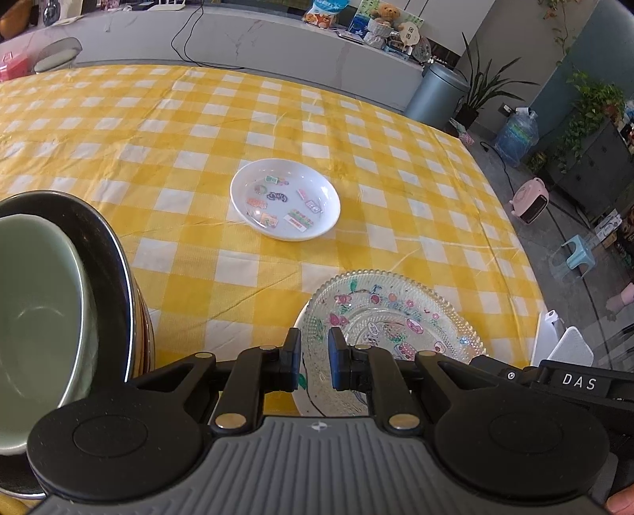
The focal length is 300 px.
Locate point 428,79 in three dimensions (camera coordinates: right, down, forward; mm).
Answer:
(583, -973, 1258)

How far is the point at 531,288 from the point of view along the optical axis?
325 mm

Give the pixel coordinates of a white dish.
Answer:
(303, 321)

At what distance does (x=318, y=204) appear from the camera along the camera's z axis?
26.7 centimetres

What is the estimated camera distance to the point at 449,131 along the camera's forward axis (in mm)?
1486

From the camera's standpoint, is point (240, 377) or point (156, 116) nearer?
point (240, 377)

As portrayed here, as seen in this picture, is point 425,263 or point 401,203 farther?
point 401,203

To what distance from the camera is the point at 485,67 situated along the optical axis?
4.569 feet

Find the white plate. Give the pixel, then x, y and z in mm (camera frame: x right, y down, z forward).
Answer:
(285, 199), at (-28, -57, 258)

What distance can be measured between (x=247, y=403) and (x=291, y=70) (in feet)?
5.44

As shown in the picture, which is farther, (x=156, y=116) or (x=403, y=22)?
(x=403, y=22)

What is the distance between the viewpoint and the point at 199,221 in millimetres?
221

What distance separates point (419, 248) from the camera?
0.28m

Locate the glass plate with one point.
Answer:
(390, 317)

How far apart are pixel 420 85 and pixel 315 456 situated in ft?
5.73

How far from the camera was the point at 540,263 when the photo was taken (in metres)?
1.20

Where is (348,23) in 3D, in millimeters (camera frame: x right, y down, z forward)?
(180, -1398, 1286)

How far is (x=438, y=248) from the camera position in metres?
0.30

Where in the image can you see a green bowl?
(36, 313)

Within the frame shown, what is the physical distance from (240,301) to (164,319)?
0.05m

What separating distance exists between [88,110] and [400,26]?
1.70 meters
